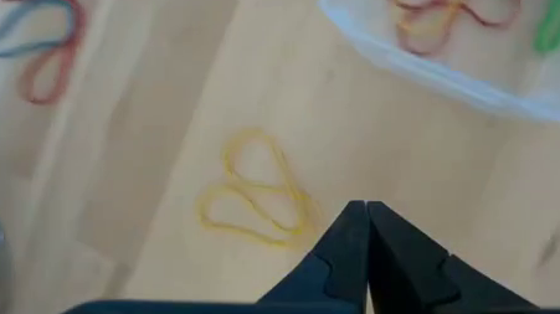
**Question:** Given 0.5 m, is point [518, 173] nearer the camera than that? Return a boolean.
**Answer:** True

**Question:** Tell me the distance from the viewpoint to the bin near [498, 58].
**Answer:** 0.229 m, roughly.

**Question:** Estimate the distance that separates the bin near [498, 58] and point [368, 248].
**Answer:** ~0.205 m

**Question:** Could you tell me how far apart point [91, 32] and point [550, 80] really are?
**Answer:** Somewhere around 0.300 m.

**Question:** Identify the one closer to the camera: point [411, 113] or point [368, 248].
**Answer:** Point [368, 248].

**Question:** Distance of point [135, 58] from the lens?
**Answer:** Looks like 0.279 m.

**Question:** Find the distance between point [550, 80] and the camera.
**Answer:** Roughly 0.225 m from the viewpoint.

